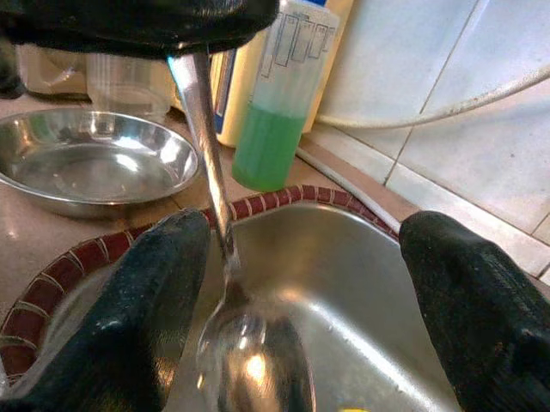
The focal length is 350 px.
**Question:** Which is closest to the camera between the spot at pixel (529, 293) and the spot at pixel (272, 131)? Return JSON.
**Answer:** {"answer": "spot at pixel (529, 293)"}

**Question:** Which has the lower depth value, the spot at pixel (406, 75) or the spot at pixel (163, 276)? Return JSON.
**Answer:** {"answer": "spot at pixel (163, 276)"}

**Question:** Can you tell if the spot at pixel (517, 269) is closer to the camera than the spot at pixel (277, 231)? Return JSON.
**Answer:** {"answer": true}

**Question:** Tell me the distance between the spot at pixel (436, 130) and the spot at pixel (406, 75). (in cm) Roughly is fine. Return JSON.
**Answer:** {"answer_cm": 7}

**Question:** If you stretched a string from the spot at pixel (529, 293) straight to the spot at pixel (272, 131), how long would it be in cm? Roughly is fine. Return JSON.
**Answer:** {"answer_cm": 27}

**Question:** Depth estimate for the spot at pixel (436, 130), please. (in cm) Roughly is fine. Return JSON.
**Answer:** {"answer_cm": 39}

